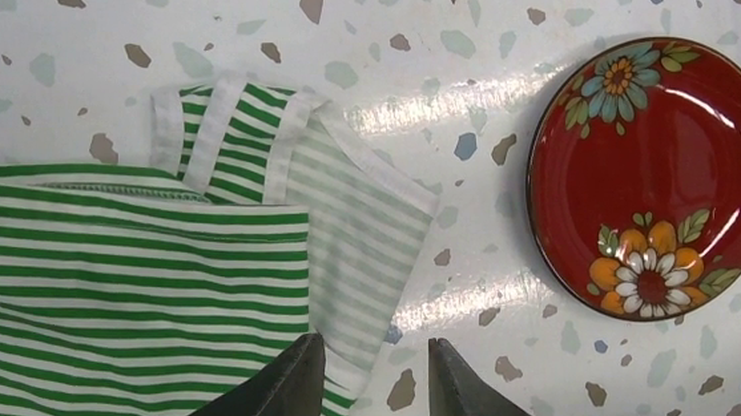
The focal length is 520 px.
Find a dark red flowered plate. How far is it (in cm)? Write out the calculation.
Position in the image: (653, 178)
Edge pixels: (585, 302), (720, 55)
Size in pixels = √((720 − 585)² + (302 − 55)²) = 281 px
Physical size ≈ 15.7 cm
Depth = focal length × physical size ÷ size in pixels = 520 × 15.7 ÷ 281 = 29.1 cm
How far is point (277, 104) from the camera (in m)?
0.247
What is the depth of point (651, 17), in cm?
29.7
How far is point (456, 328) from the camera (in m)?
0.305
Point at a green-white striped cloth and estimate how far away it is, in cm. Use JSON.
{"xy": [129, 282], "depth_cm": 25.6}
